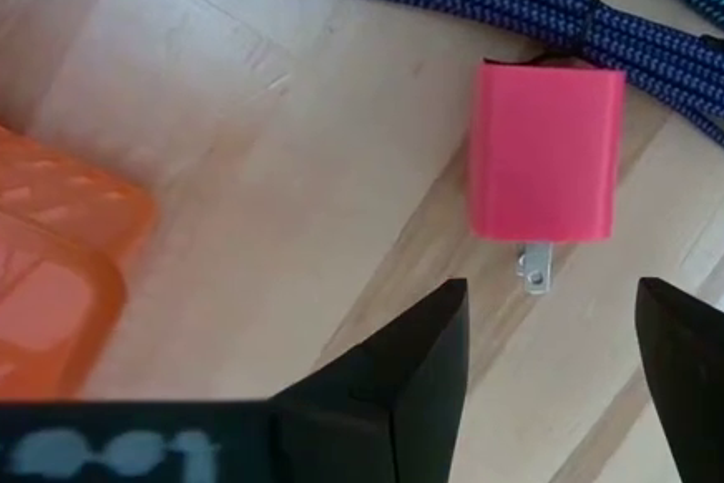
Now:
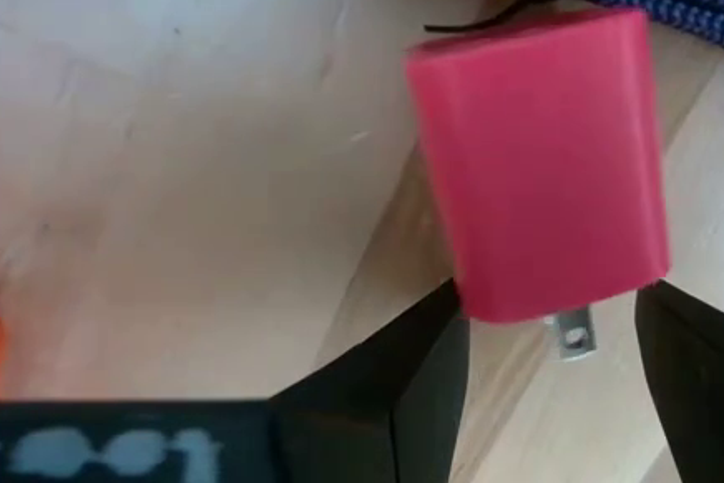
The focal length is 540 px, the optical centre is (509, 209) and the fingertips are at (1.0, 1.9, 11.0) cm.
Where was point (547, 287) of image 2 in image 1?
[526, 224]
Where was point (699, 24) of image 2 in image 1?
[655, 88]
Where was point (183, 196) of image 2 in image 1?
[307, 141]
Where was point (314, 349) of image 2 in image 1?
[369, 274]
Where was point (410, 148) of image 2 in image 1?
[459, 135]
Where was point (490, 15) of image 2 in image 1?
[525, 59]
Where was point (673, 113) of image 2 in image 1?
[634, 146]
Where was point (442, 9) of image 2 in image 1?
[497, 51]
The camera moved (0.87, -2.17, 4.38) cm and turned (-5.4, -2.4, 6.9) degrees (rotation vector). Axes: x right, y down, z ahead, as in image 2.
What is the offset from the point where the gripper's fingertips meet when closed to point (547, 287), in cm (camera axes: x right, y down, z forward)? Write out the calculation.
In image 1: (526, 224)
Lens distortion: small
Corrected for the turn = (526, 224) rotated by (5.4, 2.4, -6.9) degrees = (547, 170)
Shift in y = 170 - 287 = -117 px
Pixels from centre = 170 - 209 = -39 px
Depth = (focal length × move down - pixels from centre × move ahead) / shift = (540 × (-2.17) - (-39) × 4.38) / (-117) = (-1171.8 - (-170.82)) / (-117) = -1000.98 / (-117) = 8.6 cm
Right of the camera = (x - centre x) × depth / focal length = (547 - 509) × 8.6 / 540 = 0.6 cm
Down from the camera = (y - centre y) × depth / focal length = (287 - 209) × 8.6 / 540 = 1.2 cm
Offset = (right, down, depth) - fingertips = (0.6, 1.2, 8.6) - (1.0, 1.9, 11.0) = (-0.4, -0.7, -2.4) cm
Would the fingertips close on that exact spot? maybe
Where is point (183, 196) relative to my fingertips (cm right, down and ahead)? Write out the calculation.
In image 1: (307, 141)
Lens distortion: small
Corrected for the turn = (307, 141) rotated by (5.4, 2.4, -6.9) degrees = (320, 114)
Shift in x = 320 - 183 = 137 px
Pixels from centre = 320 - 509 = -189 px
Depth = (focal length × move right - pixels from centre × move ahead) / shift = (540 × 0.87 - (-189) × 4.38) / 137 = (469.8 - (-827.82)) / 137 = 1297.62 / 137 = 9.5 cm
Right of the camera = (x - centre x) × depth / focal length = (183 - 509) × 9.5 / 540 = -5.7 cm
Down from the camera = (y - centre y) × depth / focal length = (196 - 209) × 9.5 / 540 = -0.2 cm
Offset = (right, down, depth) - fingertips = (-5.7, -0.2, 9.5) - (1.0, 1.9, 11.0) = (-6.7, -2.1, -1.5) cm
Would the fingertips close on that exact spot? no
